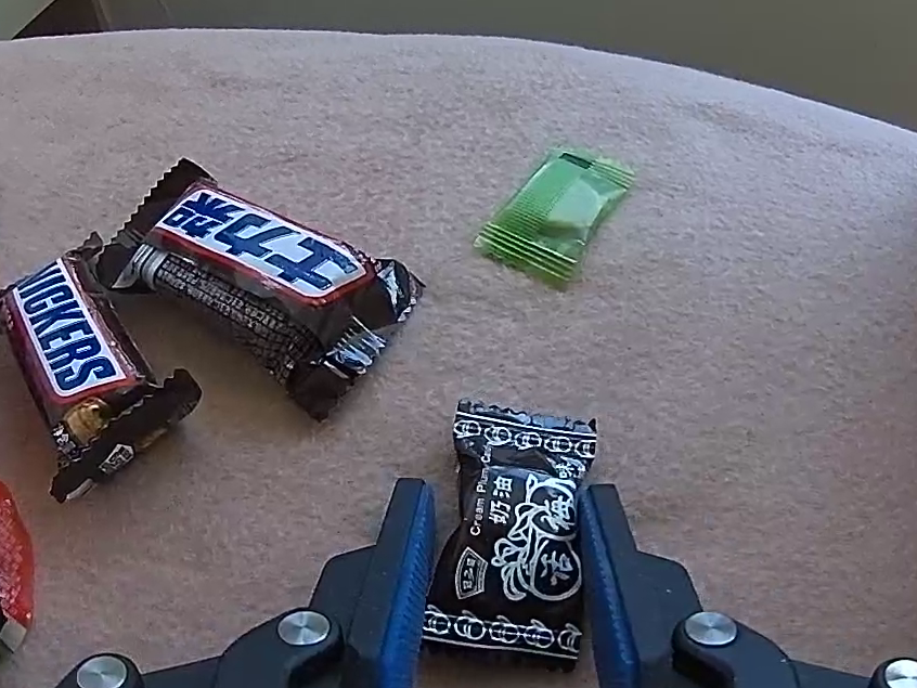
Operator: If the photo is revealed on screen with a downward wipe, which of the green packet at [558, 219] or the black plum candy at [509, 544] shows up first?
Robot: the green packet
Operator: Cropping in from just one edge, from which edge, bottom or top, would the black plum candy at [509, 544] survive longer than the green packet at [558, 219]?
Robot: top
